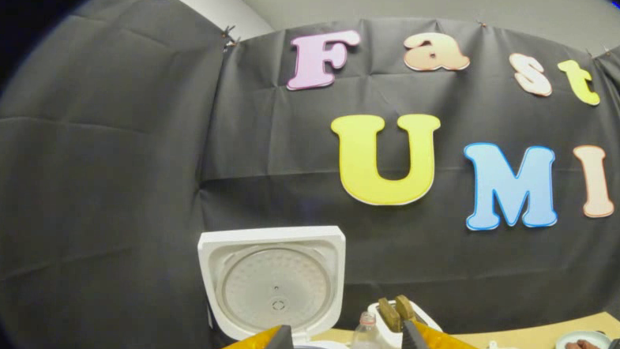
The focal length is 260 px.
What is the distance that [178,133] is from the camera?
897 millimetres

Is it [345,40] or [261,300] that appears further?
[345,40]

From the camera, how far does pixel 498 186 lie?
654 mm

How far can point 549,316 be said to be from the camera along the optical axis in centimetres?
46.5

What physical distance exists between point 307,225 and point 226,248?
19.07 inches

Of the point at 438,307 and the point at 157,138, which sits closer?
the point at 438,307

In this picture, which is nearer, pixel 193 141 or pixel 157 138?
pixel 157 138

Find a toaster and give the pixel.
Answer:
[398, 345]

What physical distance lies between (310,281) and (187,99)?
3.098 feet

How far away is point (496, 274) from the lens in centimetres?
60.4

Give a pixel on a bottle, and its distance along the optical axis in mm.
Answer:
(366,345), 399 mm

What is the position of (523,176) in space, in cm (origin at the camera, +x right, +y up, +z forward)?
(70.6, 2.8, 62.6)

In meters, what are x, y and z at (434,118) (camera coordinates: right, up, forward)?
(0.407, 0.230, 0.765)

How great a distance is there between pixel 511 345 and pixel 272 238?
2.412ft

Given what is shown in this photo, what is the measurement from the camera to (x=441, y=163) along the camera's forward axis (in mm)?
743

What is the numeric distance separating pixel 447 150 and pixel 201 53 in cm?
117.4

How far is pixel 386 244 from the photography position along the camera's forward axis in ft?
2.464

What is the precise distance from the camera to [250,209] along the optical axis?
35.87 inches

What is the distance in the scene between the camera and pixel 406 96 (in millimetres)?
821
